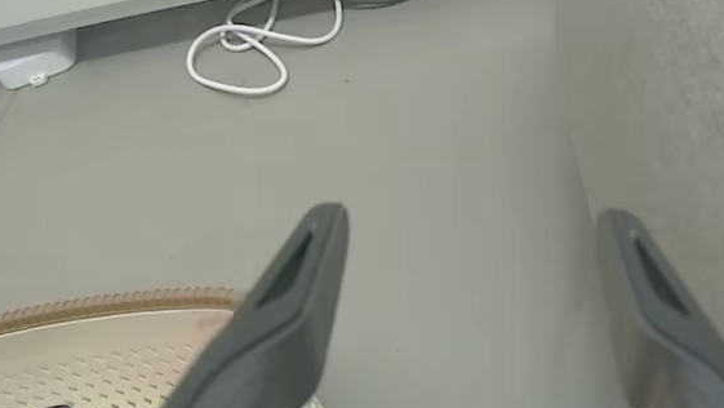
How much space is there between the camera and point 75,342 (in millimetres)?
416

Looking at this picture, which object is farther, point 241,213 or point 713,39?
point 241,213

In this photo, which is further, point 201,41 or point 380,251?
point 201,41

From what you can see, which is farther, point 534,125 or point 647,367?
point 534,125

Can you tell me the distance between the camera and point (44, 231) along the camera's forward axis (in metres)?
0.673

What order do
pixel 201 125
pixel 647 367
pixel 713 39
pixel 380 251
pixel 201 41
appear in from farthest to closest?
pixel 201 41 → pixel 201 125 → pixel 380 251 → pixel 713 39 → pixel 647 367

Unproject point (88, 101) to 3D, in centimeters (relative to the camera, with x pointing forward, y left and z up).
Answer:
(78.8, 31.4, 12.0)

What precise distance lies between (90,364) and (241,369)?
399 mm

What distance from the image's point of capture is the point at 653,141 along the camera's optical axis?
0.695ft

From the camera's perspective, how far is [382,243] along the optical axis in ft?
1.819

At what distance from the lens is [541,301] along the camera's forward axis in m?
0.481

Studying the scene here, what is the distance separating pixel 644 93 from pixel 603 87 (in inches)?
2.20

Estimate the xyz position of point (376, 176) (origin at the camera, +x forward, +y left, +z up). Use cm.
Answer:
(60.2, -1.3, 2.6)

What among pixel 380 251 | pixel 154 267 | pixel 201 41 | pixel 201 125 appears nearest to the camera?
pixel 380 251

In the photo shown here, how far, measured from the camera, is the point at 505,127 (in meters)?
0.596

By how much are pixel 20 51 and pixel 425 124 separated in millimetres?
518

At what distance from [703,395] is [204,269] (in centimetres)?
55.8

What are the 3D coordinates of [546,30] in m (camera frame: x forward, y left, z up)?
(0.660, -0.199, 0.190)

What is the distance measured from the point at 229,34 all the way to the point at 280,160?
0.233m

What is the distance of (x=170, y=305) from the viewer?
0.384 m

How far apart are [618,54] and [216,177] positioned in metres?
0.480

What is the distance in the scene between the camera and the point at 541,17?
0.675m

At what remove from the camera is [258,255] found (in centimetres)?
58.3
